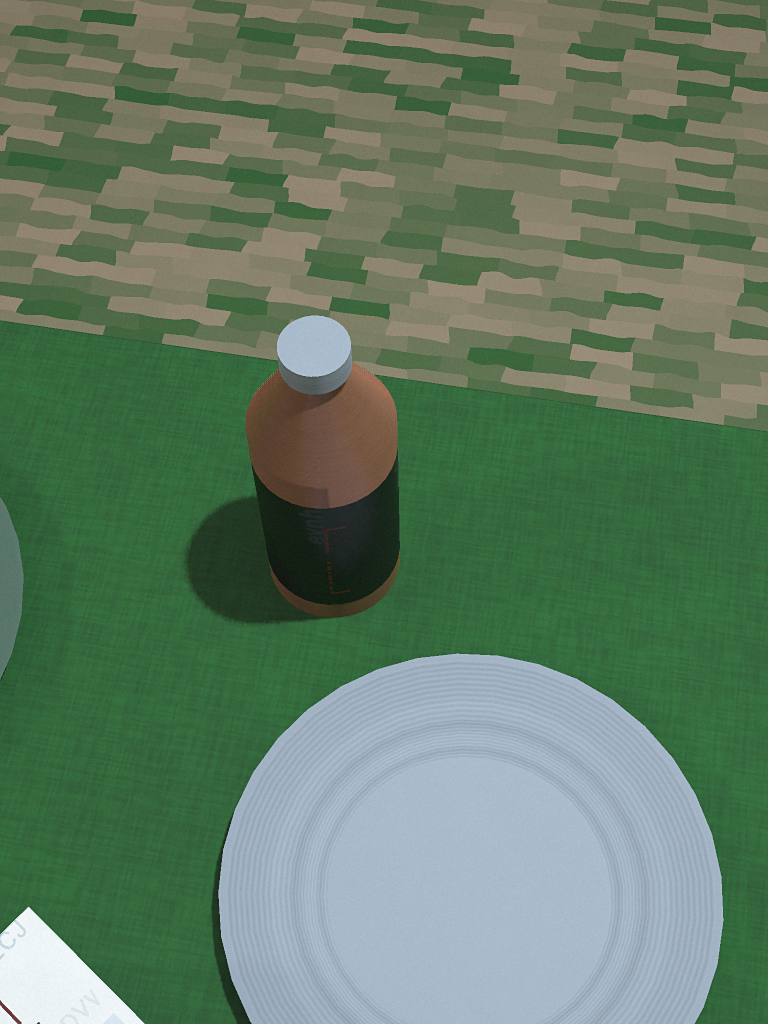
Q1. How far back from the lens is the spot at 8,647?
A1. The range from the camera to the spot at 8,647 is 753 mm.

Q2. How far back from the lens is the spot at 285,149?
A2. The range from the camera to the spot at 285,149 is 2145 mm.

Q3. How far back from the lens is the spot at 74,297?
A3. The range from the camera to the spot at 74,297 is 2029 mm.

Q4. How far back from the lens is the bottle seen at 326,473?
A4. The range from the camera to the bottle seen at 326,473 is 660 mm.

